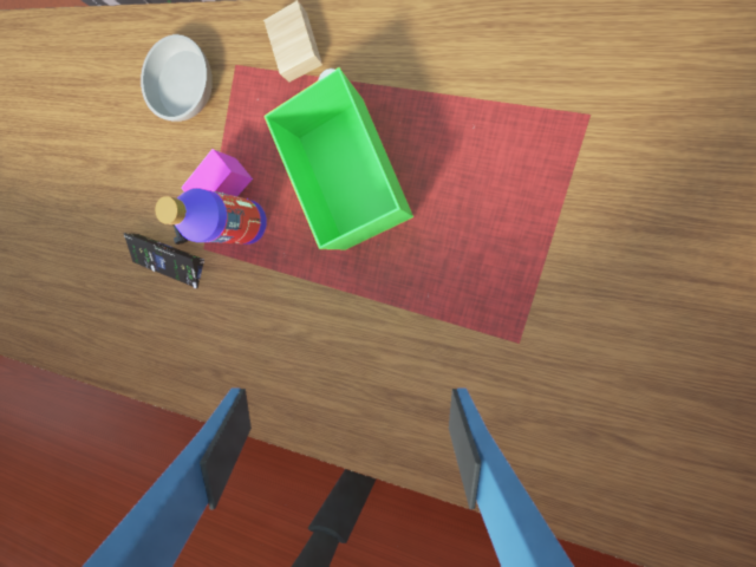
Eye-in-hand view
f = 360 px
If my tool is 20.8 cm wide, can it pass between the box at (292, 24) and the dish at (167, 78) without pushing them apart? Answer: no
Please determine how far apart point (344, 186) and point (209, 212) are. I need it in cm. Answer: 17.3 cm
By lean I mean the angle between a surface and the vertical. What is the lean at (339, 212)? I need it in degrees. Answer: 89 deg
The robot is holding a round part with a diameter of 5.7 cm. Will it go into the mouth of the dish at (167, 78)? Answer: yes
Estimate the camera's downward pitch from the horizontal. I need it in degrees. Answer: 73 deg
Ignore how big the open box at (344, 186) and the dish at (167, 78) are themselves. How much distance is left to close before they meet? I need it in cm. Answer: 15.0 cm
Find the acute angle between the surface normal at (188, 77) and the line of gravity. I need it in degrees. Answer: 0 deg
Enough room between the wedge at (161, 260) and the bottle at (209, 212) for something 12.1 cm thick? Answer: no
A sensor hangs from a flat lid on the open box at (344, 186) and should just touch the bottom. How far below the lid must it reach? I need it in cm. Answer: 8.1 cm
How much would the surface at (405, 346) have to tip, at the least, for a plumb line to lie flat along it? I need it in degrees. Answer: 90 deg
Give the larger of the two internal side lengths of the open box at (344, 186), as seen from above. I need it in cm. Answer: 16.7 cm
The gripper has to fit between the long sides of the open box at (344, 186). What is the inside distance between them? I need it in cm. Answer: 10.0 cm
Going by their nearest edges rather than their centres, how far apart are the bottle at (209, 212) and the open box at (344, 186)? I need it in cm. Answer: 9.3 cm
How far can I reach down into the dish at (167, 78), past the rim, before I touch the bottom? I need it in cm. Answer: 2.0 cm
